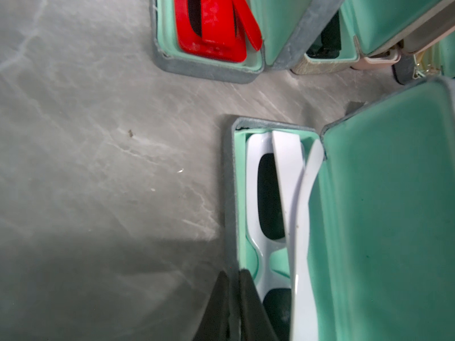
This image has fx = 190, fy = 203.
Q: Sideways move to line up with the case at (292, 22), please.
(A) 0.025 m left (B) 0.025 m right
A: (B) 0.025 m right
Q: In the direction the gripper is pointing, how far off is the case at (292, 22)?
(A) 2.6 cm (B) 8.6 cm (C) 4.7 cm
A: (C) 4.7 cm
